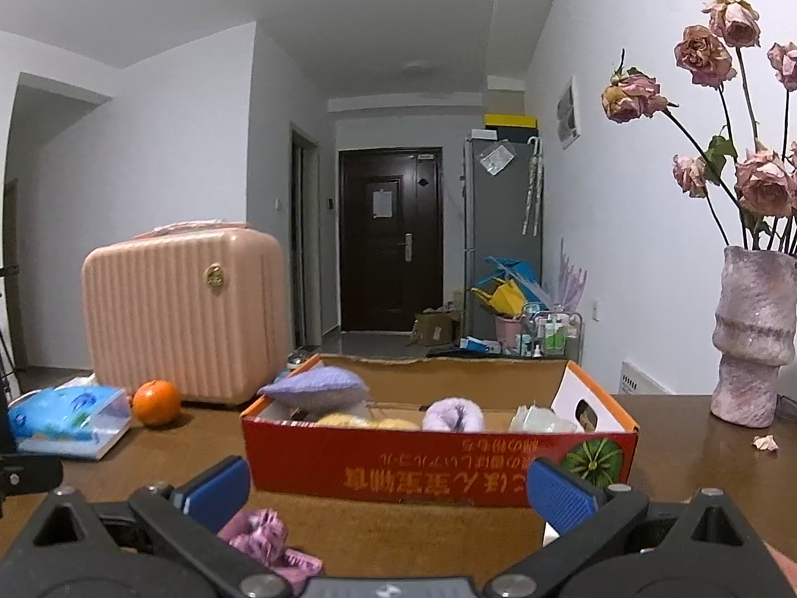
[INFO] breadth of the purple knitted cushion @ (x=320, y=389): 4 centimetres
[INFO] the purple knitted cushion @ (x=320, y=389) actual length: 9 centimetres
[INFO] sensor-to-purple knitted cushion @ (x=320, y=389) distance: 38 centimetres
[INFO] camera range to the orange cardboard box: 34 centimetres
